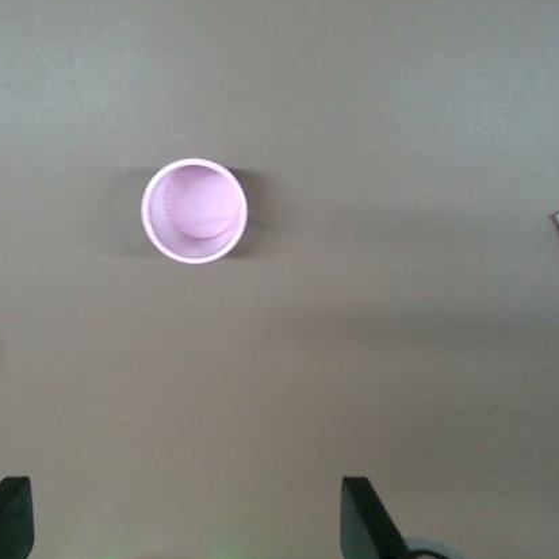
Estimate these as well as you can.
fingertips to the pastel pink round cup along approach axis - 39.0 cm
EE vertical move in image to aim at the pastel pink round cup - up
